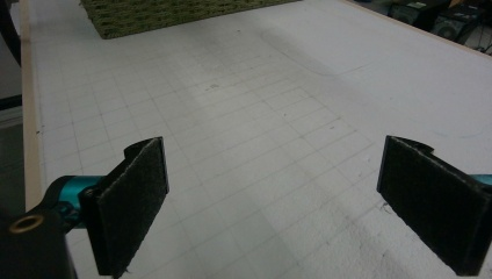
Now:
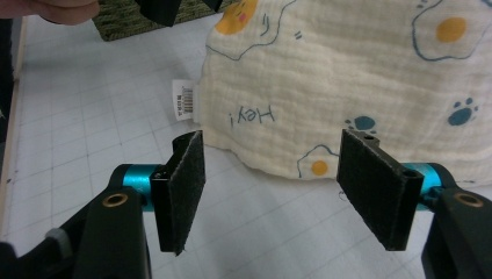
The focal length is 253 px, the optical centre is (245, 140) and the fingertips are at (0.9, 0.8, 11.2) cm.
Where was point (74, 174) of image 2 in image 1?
[92, 126]
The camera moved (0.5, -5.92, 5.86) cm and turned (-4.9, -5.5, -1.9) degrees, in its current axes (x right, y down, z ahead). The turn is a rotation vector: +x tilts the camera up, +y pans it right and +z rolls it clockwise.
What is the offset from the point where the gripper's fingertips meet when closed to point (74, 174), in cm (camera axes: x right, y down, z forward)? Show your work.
In image 1: (92, 126)
Lens distortion: small
Corrected for the turn = (92, 126) rotated by (4.9, 5.5, 1.9) degrees = (123, 101)
Disparity in y = 101 − 174 = -73 px
Pixels from centre = 101 − 140 = -39 px
Depth = (focal length × move down − pixels from centre × move ahead) ÷ disparity = (253 × (-5.92) − (-39) × 5.86) ÷ (-73) = (-1497.76 − (-228.54)) ÷ (-73) = -1269.22 ÷ (-73) = 17.4 cm
Right of the camera ≈ -11.9 cm
Down from the camera ≈ 2.4 cm
Offset = (right, down, depth) − fingertips = (-11.9, 2.4, 17.4) − (0.9, 0.8, 11.2) = (-12.8, 1.6, 6.2) cm
Would closing now pinch that exact spot? no
